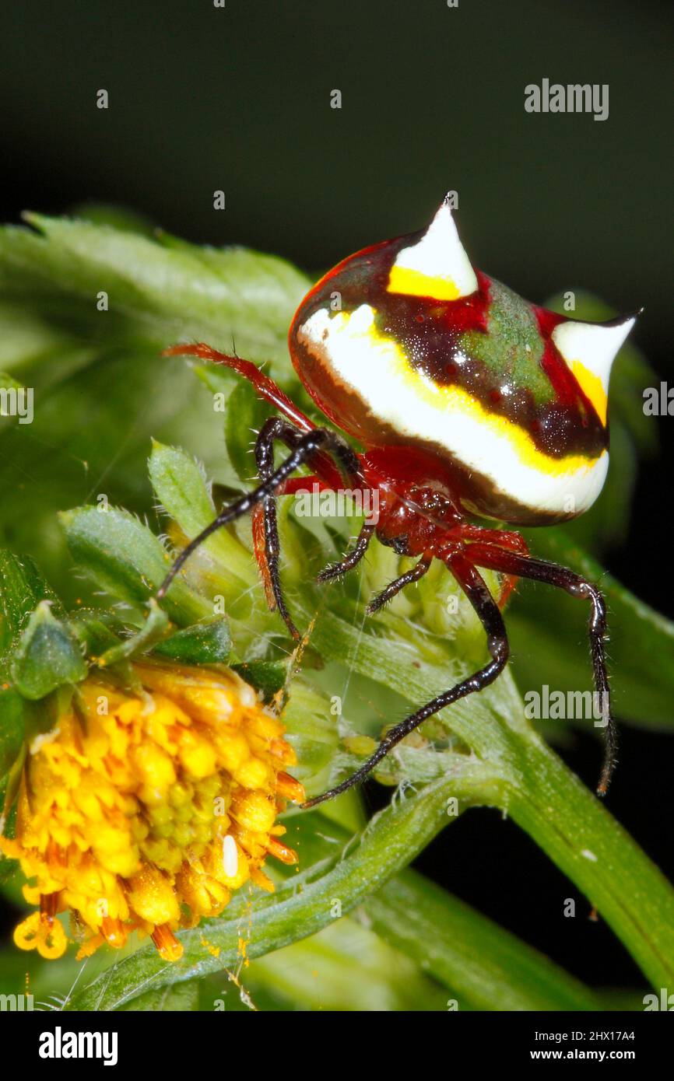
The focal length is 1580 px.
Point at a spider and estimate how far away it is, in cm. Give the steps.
Position in the image: (440, 435)
Edge pixels: (383, 244), (599, 793)
Span in the image = sqrt((599 - 383)^2 + (793 - 244)^2) = 590 px
Physical span ≈ 1.7 cm
Depth = focal length * physical span / span in the image = 1580 * 1.7 / 590 = 4.6 cm
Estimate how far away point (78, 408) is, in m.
0.05
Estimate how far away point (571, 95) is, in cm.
6.2
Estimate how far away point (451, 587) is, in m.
0.04
